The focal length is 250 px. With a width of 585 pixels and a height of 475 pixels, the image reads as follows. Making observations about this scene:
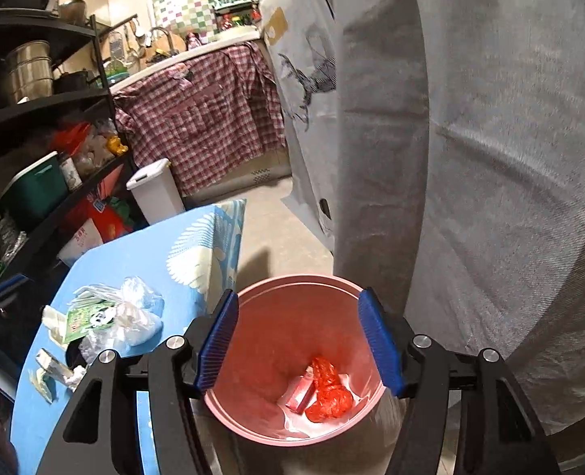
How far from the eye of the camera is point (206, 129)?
1.097 m

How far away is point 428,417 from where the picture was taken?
43 millimetres

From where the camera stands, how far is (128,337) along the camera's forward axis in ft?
0.806

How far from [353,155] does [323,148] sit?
0.208 m

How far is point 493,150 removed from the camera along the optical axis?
12.0 centimetres

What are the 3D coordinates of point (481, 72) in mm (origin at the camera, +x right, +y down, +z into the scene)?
(126, -111, 101)

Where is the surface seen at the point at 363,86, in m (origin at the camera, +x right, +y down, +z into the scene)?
(0.076, -0.163, 0.226)

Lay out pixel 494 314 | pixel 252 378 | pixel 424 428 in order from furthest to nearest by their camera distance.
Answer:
pixel 252 378
pixel 494 314
pixel 424 428

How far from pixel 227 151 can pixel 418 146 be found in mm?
1116

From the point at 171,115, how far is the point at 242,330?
1108 millimetres

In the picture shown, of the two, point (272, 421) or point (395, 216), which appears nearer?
point (395, 216)

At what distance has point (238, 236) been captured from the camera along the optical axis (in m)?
0.608

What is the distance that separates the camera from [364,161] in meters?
0.277

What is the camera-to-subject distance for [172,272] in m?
0.387

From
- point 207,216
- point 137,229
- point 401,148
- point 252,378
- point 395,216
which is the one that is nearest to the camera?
point 401,148

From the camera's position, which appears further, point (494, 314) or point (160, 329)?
point (160, 329)

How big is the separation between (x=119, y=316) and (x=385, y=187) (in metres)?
0.373

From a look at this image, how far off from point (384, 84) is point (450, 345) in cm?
28.0

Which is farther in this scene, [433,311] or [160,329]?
[160,329]

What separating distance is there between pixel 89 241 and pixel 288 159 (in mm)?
1057

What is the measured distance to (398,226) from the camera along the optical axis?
291mm

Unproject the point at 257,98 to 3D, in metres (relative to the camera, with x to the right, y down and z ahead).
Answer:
(-0.170, -0.665, 1.055)

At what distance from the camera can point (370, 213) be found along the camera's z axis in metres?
0.311
